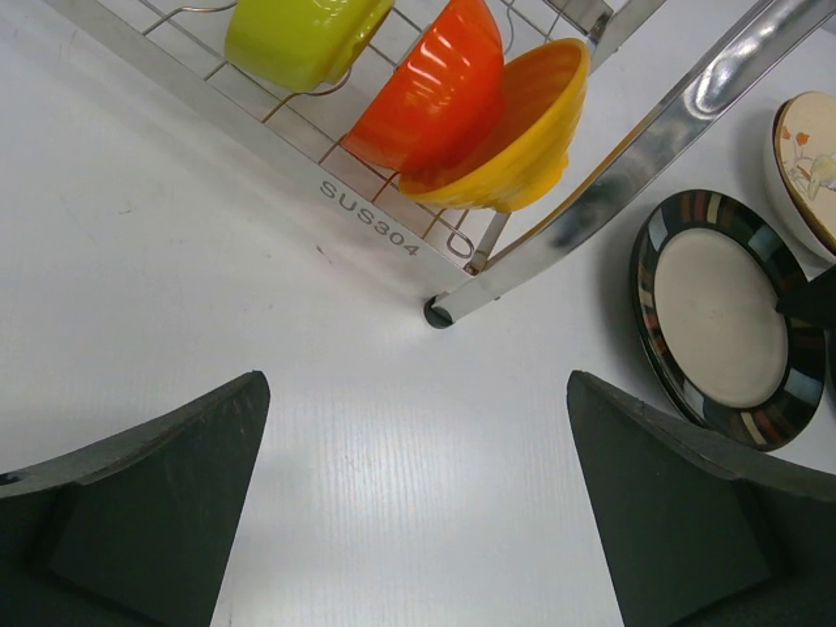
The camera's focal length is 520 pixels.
**Does the yellow bowl seen at column 517, row 163 lie within 6.3 centimeters of the gripper's fingertips in a direct line? Answer yes or no.**
no

**Gripper needs to line up with the plate seen at column 738, row 366. Right or left?**
right

**Would the fingertips undershoot the level of the plate seen at column 738, row 366 were the gripper moved 30 centimeters forward along its axis? Answer yes or no.**
no

